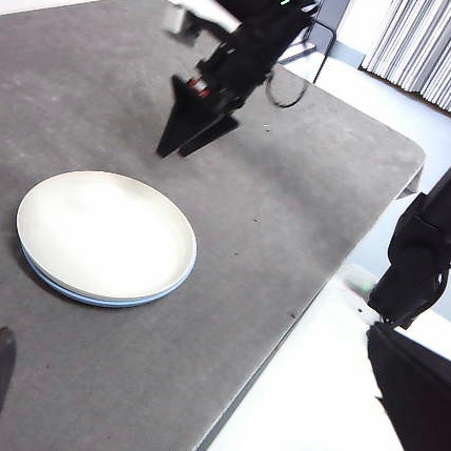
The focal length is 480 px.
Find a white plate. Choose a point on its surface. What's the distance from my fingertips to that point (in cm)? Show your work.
Where the fingertips would meet: pixel (198, 338), depth ≈ 12.3 cm
White plate: pixel (107, 238), depth ≈ 55.8 cm
Ahead = object depth − fingertip depth = 55.8 − 12.3 = 43.5 cm
Right of the fingertips ≈ -10.2 cm
Down from the fingertips ≈ -1.2 cm
Distance = √(ahead² + right² + down²) = √(43.5² + (-10.2)² + (-1.2)²) = 44.7 cm
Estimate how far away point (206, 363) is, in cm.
48.8
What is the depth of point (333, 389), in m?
0.51
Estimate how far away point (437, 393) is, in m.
0.09
